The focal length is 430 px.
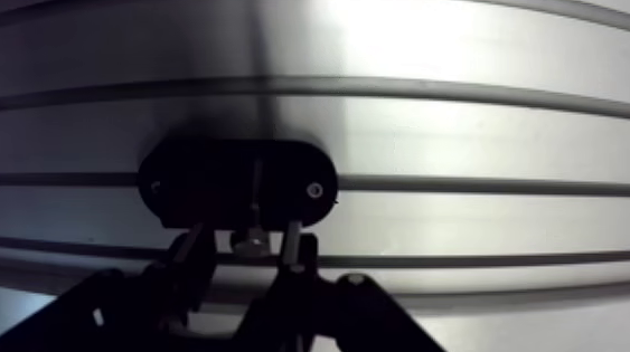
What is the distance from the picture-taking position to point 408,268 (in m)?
0.24

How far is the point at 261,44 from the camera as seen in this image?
7.50 inches

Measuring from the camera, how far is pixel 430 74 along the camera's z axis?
19.3cm

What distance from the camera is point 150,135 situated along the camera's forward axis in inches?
8.30

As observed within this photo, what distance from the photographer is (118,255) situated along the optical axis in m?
0.25

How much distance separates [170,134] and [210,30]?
57 mm

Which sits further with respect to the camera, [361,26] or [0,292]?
[0,292]

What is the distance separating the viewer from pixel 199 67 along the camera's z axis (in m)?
0.20

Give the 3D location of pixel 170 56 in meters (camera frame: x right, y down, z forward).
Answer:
(-0.070, -0.058, 0.193)

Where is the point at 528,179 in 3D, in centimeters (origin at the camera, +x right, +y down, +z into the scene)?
(11.9, 0.1, 21.9)

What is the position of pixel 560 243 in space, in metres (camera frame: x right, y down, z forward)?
(0.150, 0.040, 0.230)

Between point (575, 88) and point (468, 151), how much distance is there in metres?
0.07

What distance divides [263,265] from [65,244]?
13.6cm

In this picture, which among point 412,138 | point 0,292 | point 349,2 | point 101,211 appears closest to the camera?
point 349,2

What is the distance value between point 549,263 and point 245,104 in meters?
0.21

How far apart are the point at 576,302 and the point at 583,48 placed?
16.4 cm

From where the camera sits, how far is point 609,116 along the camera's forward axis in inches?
7.73

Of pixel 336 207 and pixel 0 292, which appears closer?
pixel 336 207

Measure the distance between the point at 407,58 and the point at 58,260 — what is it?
252mm

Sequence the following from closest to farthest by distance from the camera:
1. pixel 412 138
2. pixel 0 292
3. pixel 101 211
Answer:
pixel 412 138 → pixel 101 211 → pixel 0 292

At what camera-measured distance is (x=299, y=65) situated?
0.19 m

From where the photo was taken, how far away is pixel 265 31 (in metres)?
0.19

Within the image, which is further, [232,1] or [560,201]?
[560,201]
